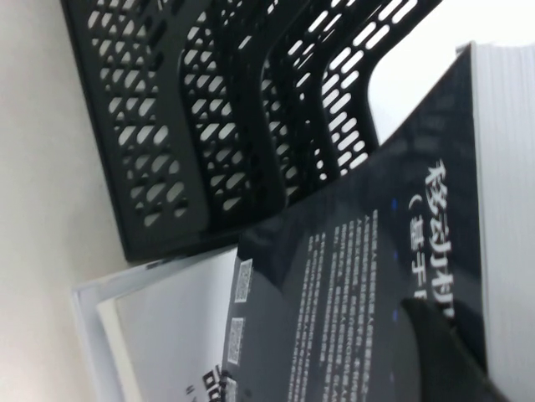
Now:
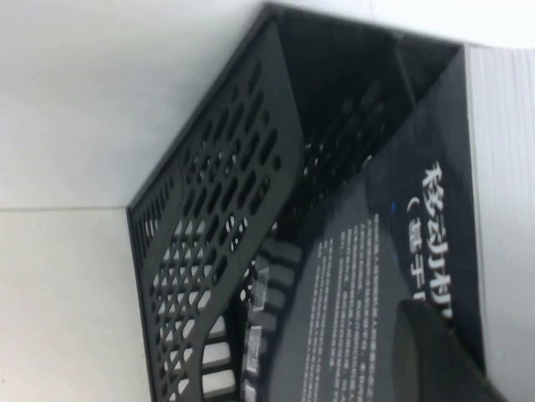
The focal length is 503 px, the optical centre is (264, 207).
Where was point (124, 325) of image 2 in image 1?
[54, 76]
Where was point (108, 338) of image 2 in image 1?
[39, 87]
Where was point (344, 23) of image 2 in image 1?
out of view
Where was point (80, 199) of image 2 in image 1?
out of view
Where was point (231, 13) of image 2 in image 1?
out of view
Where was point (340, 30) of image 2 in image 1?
out of view
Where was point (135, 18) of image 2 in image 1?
out of view
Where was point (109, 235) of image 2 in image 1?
out of view
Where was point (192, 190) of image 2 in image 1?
out of view
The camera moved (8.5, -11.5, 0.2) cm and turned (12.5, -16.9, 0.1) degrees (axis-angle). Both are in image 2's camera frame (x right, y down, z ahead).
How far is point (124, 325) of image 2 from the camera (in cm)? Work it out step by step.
Match in image 1: (54, 76)
Lens distortion: small
Corrected for the turn = (54, 76) rotated by (-12.5, 16.9, -0.1) degrees = (217, 195)
Disparity in y = 195 - 325 = -130 px
Pixels from centre = 195 - 207 = -12 px
Depth = (focal length · move down - pixels from centre · move ahead) / disparity = (503 · (-11.5) - (-12) · 0.2) / (-130) = (-5784.5 - (-2.4)) / (-130) = -5782.1 / (-130) = 44.5 cm
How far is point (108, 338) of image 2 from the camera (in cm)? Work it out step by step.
Match in image 1: (39, 87)
Lens distortion: small
Corrected for the turn = (39, 87) rotated by (-12.5, 16.9, -0.1) degrees = (204, 205)
Disparity in y = 205 - 338 = -133 px
Pixels from centre = 205 - 207 = -2 px
Depth = (focal length · move down - pixels from centre · move ahead) / disparity = (503 · (-11.5) - (-2) · 0.2) / (-133) = (-5784.5 - (-0.4)) / (-133) = -5784.1 / (-133) = 43.5 cm
